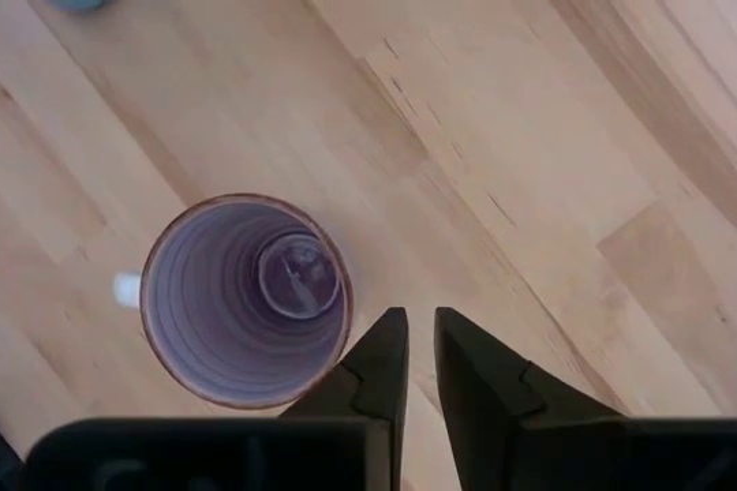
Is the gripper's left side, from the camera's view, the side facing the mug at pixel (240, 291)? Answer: Yes.
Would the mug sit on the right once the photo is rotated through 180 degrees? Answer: Yes.
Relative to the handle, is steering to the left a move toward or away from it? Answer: Toward.
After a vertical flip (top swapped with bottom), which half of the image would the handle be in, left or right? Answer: Left.
